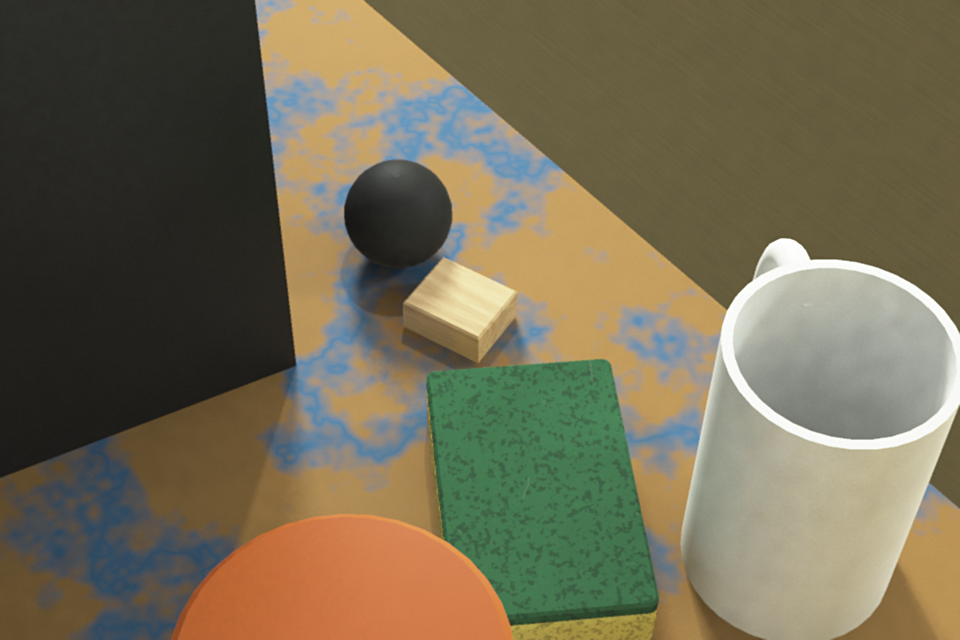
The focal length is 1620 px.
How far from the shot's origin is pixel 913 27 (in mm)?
801

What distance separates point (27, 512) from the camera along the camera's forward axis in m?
0.532

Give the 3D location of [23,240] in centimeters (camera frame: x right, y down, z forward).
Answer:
(-13.3, -2.3, 47.1)

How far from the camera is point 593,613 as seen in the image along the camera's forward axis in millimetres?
484

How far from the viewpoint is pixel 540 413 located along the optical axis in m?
0.529

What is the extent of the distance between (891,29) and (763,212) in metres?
0.183

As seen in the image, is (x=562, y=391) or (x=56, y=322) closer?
(x=56, y=322)

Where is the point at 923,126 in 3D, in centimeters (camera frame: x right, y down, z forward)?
(22.7, -9.9, 82.9)

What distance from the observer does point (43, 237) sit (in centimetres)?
47.4

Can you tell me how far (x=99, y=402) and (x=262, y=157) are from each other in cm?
10.7

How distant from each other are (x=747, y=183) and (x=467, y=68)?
28.5cm

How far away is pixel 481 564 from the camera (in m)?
0.492

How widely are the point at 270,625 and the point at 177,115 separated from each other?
0.592 feet

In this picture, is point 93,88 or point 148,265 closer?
point 93,88

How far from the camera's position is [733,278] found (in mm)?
1034

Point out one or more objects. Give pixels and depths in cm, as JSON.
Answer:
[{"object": "ball", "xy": [398, 213], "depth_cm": 57.5}, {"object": "sponge", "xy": [544, 497], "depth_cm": 50.8}]

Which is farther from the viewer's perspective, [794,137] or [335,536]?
[794,137]

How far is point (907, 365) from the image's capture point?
0.479m
